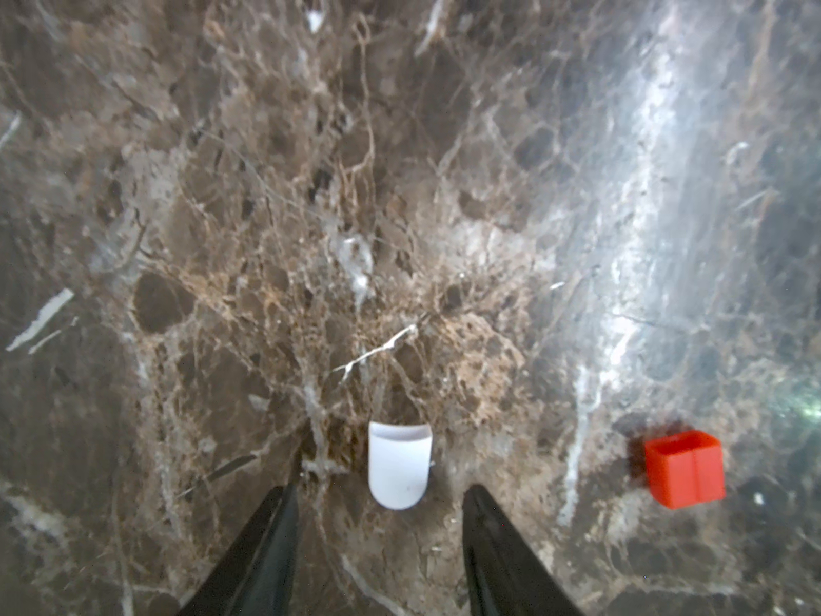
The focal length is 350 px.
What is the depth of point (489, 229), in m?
0.092
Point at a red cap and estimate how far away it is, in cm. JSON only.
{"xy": [684, 468], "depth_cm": 9.5}
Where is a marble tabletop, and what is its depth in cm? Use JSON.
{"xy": [263, 213], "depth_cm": 9.2}
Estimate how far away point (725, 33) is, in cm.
8.4
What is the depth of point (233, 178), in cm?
9.0
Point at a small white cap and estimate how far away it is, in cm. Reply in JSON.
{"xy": [399, 463], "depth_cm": 9.6}
